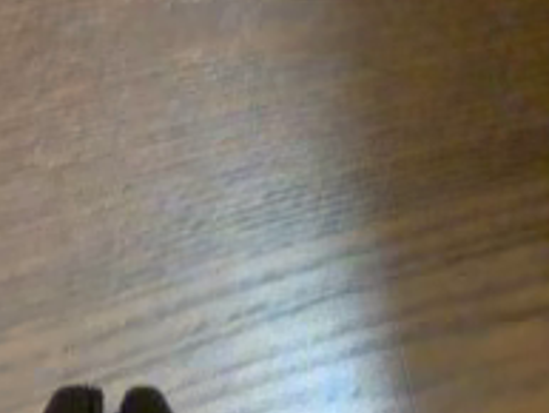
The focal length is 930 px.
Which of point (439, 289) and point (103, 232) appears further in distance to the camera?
point (439, 289)

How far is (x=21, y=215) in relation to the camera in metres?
0.162

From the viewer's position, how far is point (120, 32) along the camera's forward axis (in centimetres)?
15.8

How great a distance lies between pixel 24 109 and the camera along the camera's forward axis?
0.156 meters

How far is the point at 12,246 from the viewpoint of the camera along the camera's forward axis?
0.536 ft

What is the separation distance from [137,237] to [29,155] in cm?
2.6

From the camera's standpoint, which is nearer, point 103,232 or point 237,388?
point 103,232

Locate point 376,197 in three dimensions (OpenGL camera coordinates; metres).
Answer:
(0.019, 0.002, -0.190)

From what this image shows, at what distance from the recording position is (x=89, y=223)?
16.8 cm

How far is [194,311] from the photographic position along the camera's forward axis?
0.599ft

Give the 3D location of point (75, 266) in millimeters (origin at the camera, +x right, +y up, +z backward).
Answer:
(-37, -11, -169)

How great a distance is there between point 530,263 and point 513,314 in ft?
0.039

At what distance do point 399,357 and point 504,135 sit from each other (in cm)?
5.1

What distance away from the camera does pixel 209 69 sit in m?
0.167

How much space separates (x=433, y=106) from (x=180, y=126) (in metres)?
0.052

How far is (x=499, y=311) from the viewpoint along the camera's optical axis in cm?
21.2

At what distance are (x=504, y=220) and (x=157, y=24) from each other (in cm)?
8.8

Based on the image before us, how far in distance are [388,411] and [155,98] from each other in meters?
0.089

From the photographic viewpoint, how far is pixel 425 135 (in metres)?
0.189

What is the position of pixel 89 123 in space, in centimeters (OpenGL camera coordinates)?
(-3.3, 1.5, -16.1)

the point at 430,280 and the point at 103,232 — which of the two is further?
the point at 430,280
